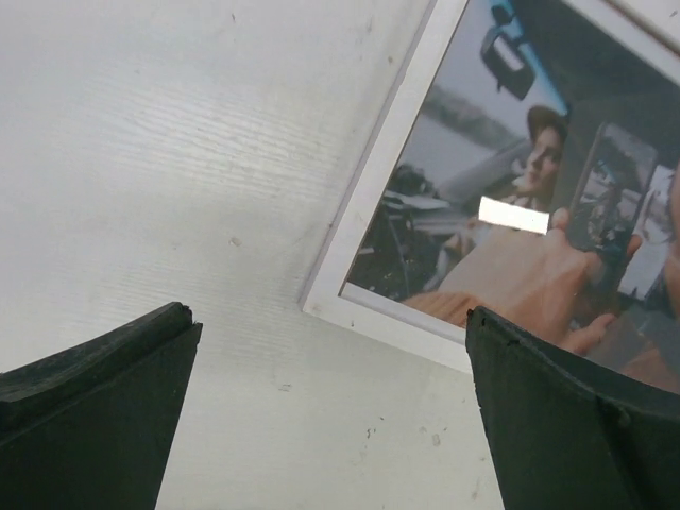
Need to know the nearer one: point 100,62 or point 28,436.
point 28,436
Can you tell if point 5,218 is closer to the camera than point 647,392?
no
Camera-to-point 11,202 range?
30 cm
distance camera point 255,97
32 cm
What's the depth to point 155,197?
32 cm
